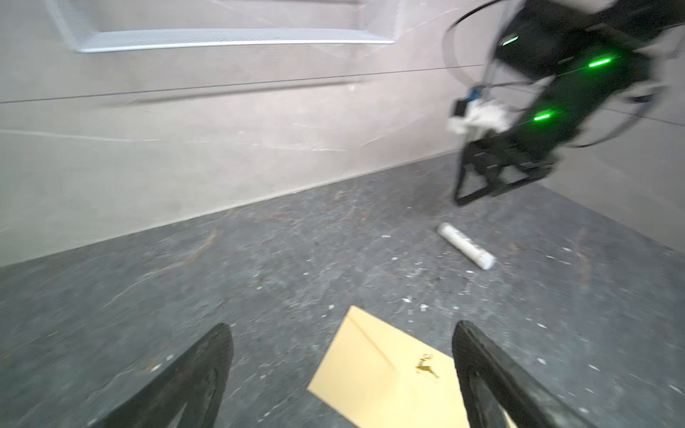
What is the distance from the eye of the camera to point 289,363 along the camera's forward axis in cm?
28.5

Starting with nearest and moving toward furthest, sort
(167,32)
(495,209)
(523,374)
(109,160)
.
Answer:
(523,374) < (167,32) < (109,160) < (495,209)

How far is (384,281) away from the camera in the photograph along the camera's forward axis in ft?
1.239

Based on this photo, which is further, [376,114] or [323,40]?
[376,114]

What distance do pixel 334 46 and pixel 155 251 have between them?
0.493 m

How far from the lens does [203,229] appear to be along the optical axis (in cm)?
46.2

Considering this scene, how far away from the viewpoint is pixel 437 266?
403 millimetres

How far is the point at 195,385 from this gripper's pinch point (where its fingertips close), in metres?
0.049

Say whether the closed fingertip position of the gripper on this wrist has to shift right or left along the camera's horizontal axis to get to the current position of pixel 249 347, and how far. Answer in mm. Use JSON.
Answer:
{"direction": "left", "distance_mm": 115}

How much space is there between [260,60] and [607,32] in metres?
0.463

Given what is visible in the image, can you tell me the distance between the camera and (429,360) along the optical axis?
289mm

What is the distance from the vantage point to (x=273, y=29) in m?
0.418

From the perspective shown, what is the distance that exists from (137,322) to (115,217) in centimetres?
23.7

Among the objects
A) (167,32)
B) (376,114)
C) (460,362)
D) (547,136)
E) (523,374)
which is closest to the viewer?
(523,374)

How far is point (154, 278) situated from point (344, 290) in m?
0.301

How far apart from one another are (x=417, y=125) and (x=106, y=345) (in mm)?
743

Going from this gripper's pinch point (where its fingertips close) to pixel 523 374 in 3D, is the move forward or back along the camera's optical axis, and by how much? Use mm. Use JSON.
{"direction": "back", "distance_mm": 32}

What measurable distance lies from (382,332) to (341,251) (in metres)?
0.146

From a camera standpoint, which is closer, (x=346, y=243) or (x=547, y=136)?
(x=547, y=136)

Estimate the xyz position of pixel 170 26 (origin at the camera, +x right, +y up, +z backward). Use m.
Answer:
(-0.265, 0.252, -0.365)

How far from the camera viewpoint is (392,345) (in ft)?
0.989

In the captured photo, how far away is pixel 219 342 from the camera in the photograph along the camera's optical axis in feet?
0.286

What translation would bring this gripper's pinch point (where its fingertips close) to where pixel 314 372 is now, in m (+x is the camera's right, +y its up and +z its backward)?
(-0.032, -0.134, -0.184)

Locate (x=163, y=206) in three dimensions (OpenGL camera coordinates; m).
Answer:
(-0.359, -0.007, -0.479)

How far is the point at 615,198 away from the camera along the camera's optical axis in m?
0.540

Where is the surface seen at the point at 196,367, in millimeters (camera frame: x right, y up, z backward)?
(-45, -48, -74)

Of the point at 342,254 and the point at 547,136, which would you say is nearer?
the point at 547,136
